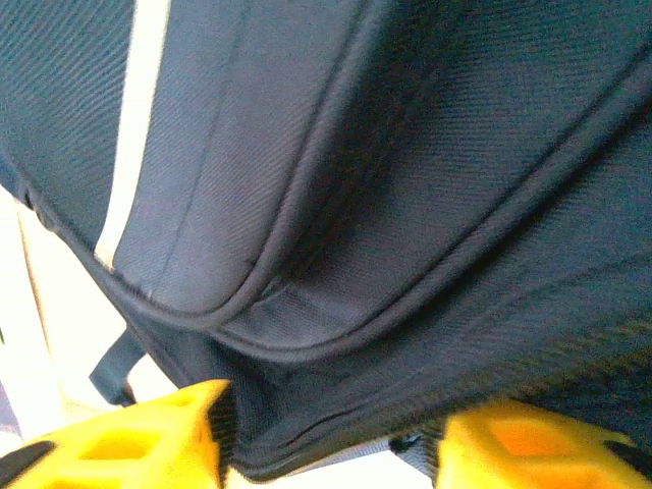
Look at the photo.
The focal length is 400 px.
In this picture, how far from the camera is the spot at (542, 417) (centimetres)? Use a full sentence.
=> The depth of the spot at (542, 417) is 7.1 centimetres.
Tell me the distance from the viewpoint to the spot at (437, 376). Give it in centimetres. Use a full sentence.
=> The spot at (437, 376) appears at a camera distance of 7.7 centimetres.
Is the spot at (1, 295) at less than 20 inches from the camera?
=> Yes
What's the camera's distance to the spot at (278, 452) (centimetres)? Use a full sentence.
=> Seen from the camera, the spot at (278, 452) lies at a depth of 11.0 centimetres.
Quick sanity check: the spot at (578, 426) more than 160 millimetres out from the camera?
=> No
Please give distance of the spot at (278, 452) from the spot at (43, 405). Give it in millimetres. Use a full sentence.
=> A string stretched from the spot at (278, 452) to the spot at (43, 405) would measure 390 millimetres.
